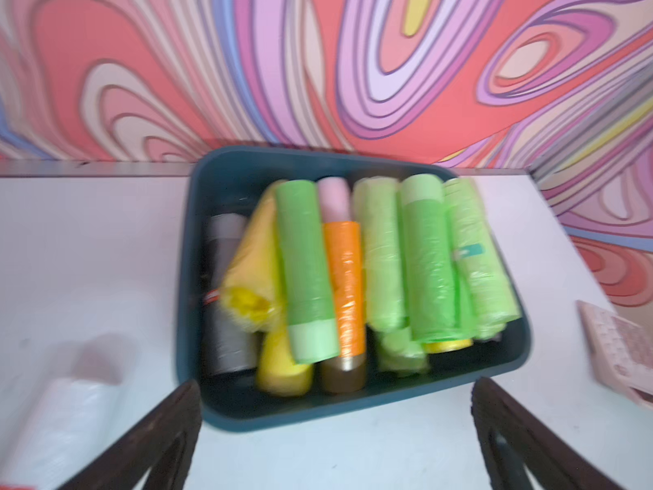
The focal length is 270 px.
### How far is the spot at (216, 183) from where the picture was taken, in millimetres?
300

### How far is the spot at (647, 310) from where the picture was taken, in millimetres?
464

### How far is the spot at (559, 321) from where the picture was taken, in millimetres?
410

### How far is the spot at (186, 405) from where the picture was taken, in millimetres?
90

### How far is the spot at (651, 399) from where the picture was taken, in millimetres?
345

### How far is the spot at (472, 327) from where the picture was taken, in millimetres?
226

